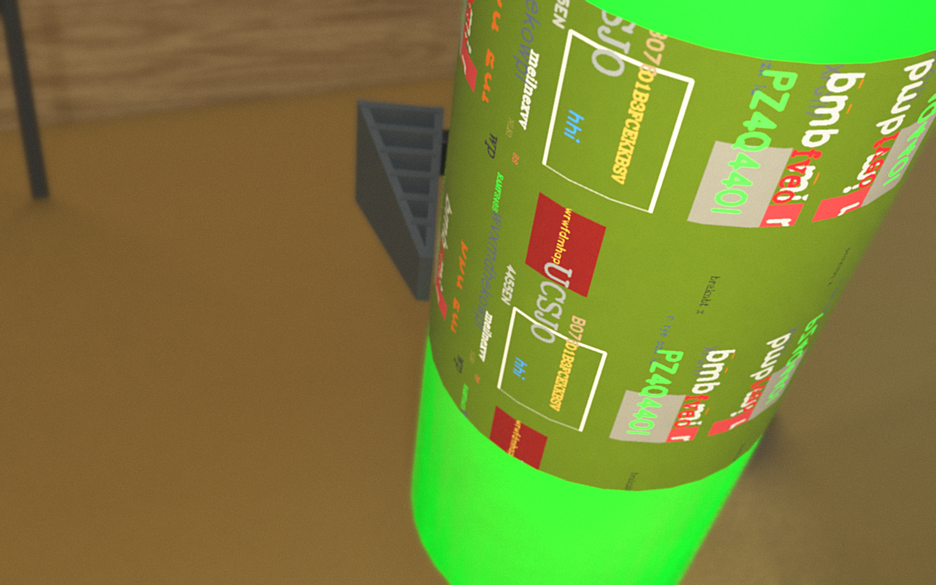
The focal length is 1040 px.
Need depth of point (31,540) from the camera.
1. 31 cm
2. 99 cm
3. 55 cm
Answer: 3
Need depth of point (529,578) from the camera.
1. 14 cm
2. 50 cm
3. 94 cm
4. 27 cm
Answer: 4
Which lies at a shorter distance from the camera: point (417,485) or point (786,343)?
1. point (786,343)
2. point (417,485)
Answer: 1
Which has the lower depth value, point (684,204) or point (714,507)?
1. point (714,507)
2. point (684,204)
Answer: 2
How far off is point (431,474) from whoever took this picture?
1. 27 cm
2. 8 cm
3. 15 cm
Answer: 1
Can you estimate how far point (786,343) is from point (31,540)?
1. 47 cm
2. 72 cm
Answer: 1
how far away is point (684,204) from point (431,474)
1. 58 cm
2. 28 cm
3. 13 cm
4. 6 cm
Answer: 3
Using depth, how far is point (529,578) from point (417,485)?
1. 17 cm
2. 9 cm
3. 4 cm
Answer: 3
